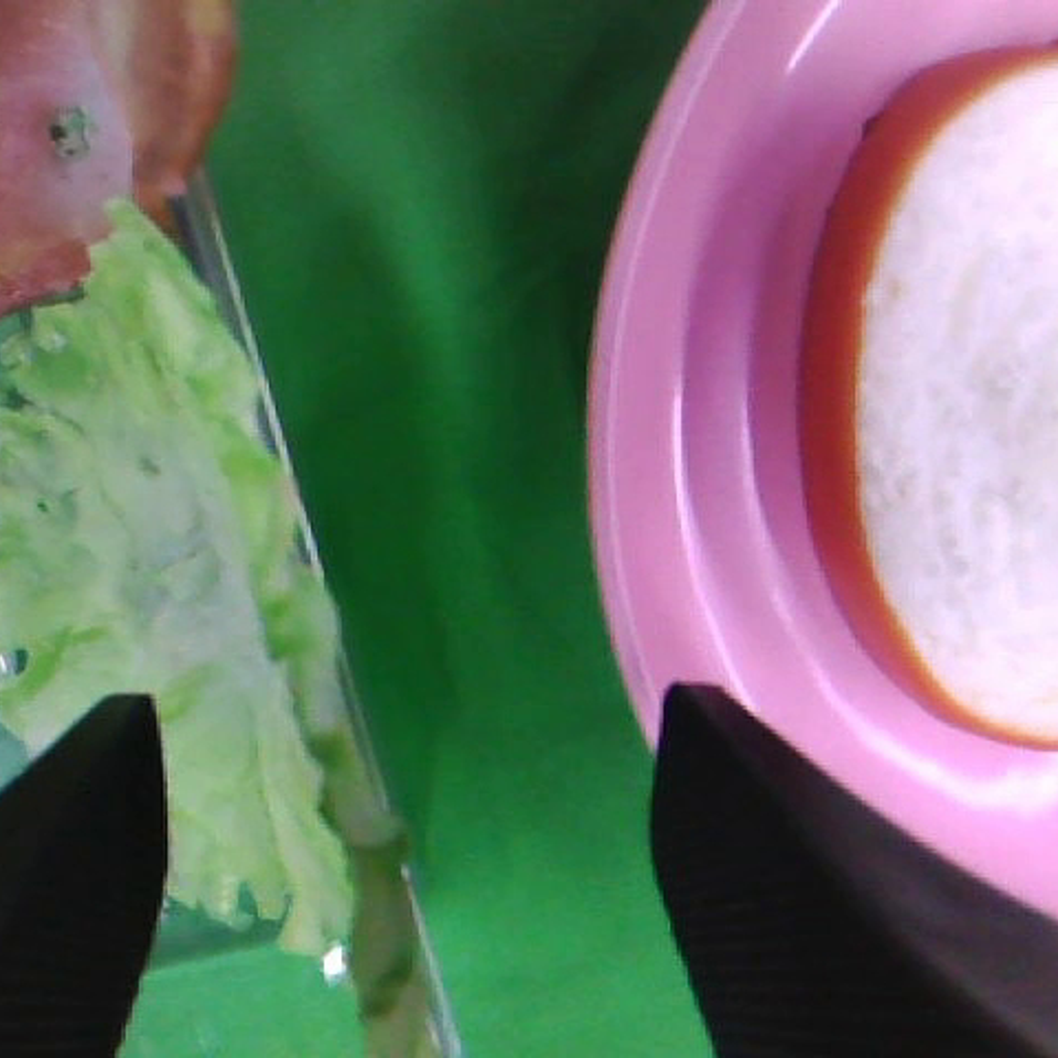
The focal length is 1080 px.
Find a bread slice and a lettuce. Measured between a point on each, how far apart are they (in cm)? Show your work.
Bread slice: pixel (959, 318), depth ≈ 13.9 cm
Lettuce: pixel (126, 483), depth ≈ 16.5 cm
Offset in the image plane ≈ 11.4 cm
Depth offset = 16.5 - 13.9 = 2.6 cm
Distance = √(offset in the image plane² + depth offset²) = √(11.4² + 2.6²) = 11.7 cm
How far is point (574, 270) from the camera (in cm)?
16.0
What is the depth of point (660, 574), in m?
0.148
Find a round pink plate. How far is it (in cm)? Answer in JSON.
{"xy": [708, 571], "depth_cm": 15.4}
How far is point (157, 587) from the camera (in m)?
0.167
